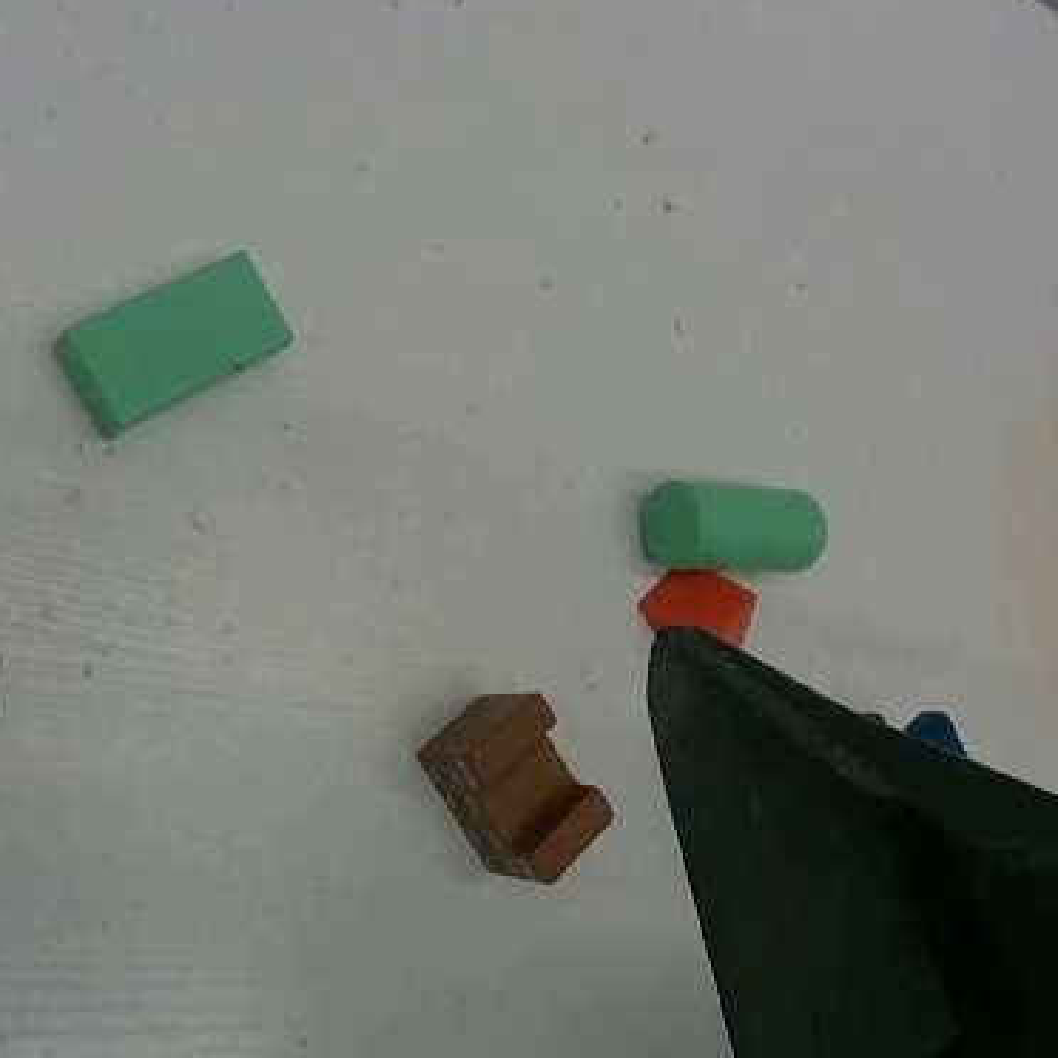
If this photo were rotated 360 degrees, which side would the green block located at (x=166, y=342) be on, left or right? Answer: Left.
If the photo were rotated 90 degrees clockwise, would the green block located at (x=166, y=342) appear above or below the brown notched wooden block located at (x=496, y=766)? Answer: Above.
